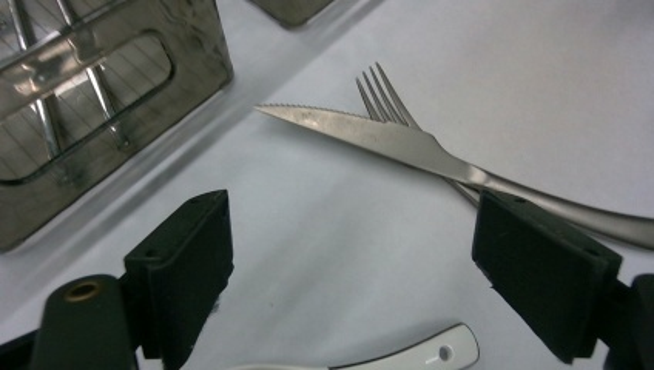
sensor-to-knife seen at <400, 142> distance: 7 inches
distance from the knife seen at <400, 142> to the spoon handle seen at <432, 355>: 4 inches
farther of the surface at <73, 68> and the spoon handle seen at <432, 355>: The spoon handle seen at <432, 355>
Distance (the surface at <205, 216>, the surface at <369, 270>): 4 inches
